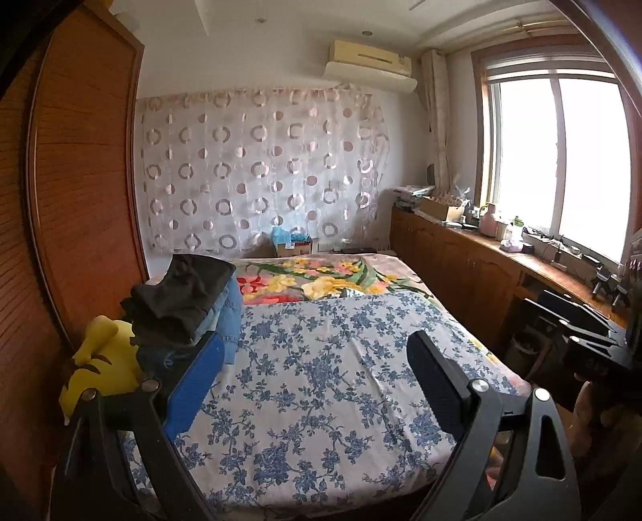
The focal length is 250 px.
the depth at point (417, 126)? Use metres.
About 2.02 metres.
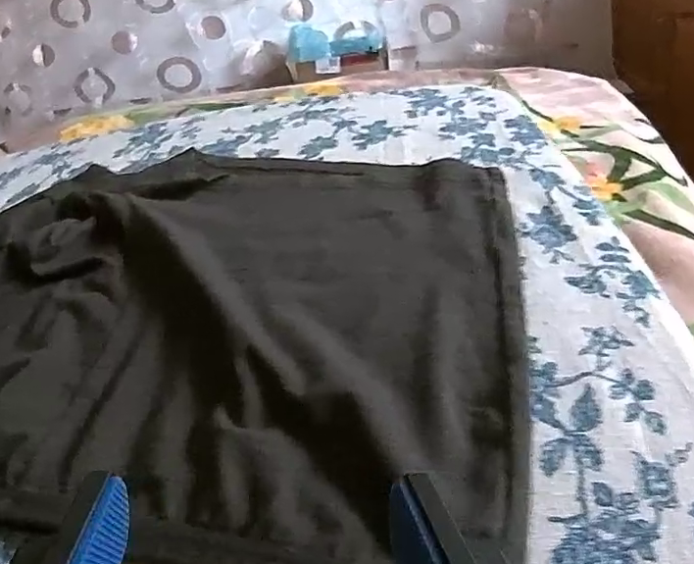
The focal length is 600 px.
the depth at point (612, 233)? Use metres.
About 0.26 metres.
